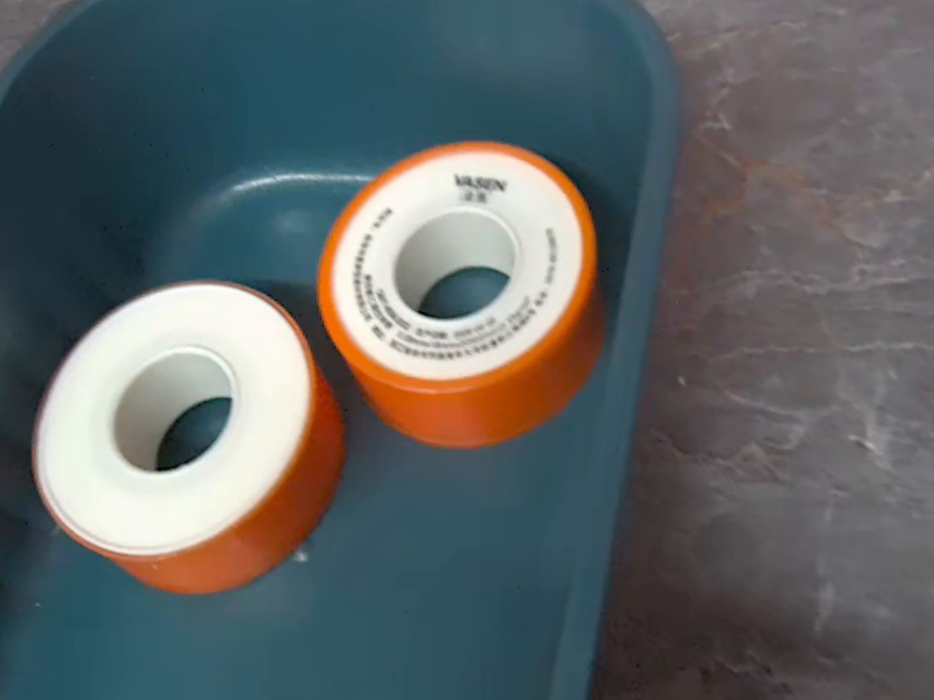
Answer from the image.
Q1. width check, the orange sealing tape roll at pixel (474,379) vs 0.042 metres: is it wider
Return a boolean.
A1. True

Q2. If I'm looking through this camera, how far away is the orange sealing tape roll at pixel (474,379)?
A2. 0.202 metres.

